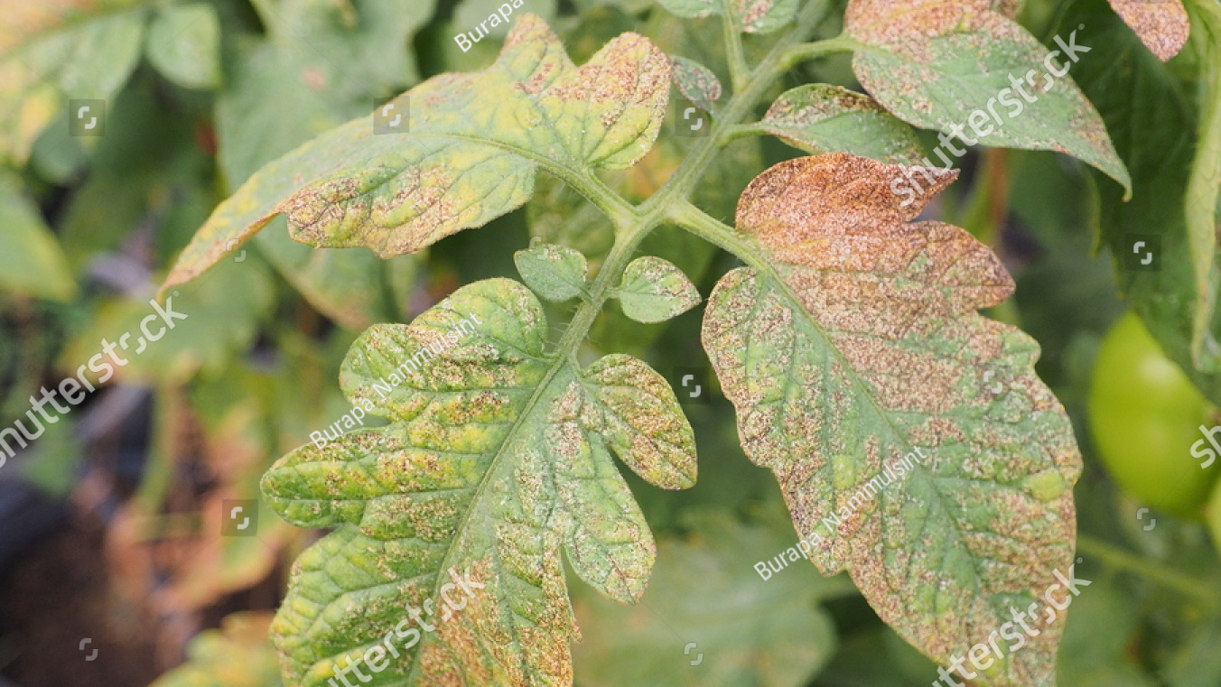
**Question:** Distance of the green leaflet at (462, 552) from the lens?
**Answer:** 7.9 inches

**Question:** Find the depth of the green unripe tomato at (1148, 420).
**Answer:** 11.3 inches

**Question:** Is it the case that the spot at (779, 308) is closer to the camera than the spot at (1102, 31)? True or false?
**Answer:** True

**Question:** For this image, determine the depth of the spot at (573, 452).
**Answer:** 7.9 inches

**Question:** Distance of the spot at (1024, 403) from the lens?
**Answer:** 7.8 inches

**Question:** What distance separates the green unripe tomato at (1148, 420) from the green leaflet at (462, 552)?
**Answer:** 6.1 inches

